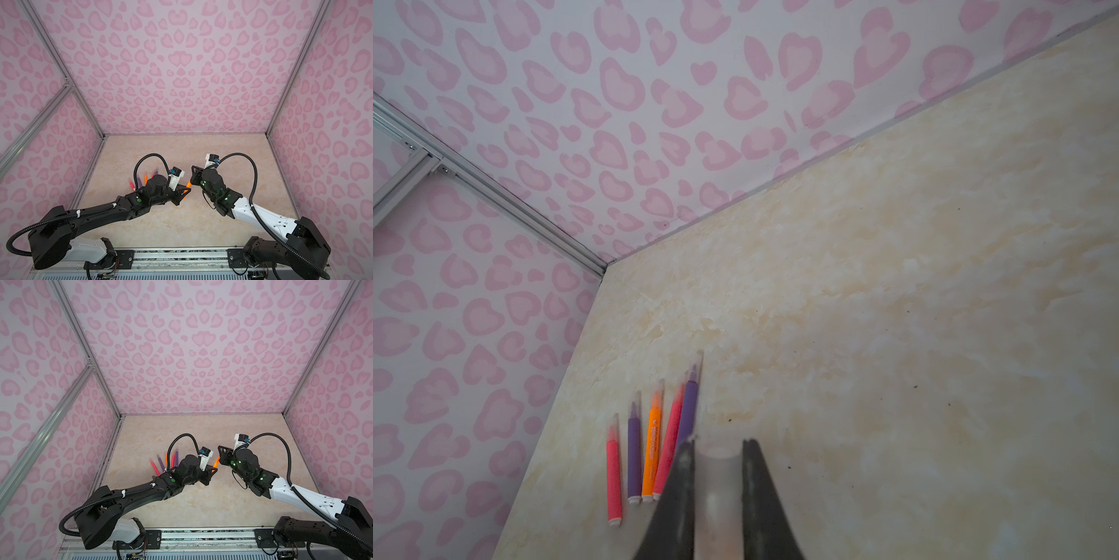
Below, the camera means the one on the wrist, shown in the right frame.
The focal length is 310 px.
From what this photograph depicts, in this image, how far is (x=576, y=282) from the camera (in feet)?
2.531

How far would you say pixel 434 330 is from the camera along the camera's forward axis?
51.9 cm

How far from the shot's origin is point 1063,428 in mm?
219

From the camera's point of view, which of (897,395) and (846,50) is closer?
(897,395)

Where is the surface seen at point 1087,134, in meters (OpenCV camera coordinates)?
(0.294, -0.119, 0.304)

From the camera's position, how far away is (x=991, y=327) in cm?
26.7

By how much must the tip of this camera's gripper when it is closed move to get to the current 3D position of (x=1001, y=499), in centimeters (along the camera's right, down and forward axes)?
(17.1, 8.0, 12.2)

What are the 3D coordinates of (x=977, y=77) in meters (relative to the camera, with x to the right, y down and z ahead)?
(0.279, -0.232, 0.413)

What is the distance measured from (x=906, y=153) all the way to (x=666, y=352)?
0.408 metres

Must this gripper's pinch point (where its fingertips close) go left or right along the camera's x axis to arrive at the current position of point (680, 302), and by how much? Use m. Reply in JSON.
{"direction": "left", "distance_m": 0.102}

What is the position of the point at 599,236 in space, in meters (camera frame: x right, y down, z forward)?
(-0.365, -0.101, 0.737)

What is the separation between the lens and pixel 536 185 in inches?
24.80

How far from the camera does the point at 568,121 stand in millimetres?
516

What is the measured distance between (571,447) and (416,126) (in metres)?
0.631

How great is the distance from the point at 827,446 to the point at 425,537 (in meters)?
0.670

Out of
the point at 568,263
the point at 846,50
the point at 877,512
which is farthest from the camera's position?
the point at 568,263

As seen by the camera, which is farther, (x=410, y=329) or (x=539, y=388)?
(x=539, y=388)

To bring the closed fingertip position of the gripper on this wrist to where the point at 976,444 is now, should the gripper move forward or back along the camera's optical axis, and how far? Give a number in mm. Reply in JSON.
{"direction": "forward", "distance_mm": 142}

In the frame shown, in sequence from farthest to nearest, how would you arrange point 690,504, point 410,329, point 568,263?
point 568,263 > point 410,329 > point 690,504

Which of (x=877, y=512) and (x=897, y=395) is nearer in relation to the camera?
(x=877, y=512)

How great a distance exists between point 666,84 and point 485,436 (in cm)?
67.9

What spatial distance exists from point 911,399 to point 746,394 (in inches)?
6.40

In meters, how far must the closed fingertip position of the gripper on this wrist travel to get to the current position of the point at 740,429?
0.265

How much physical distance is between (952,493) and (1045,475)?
0.051 meters

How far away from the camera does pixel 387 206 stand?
1.561ft

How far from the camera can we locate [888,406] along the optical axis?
27.6cm

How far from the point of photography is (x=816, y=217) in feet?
1.435
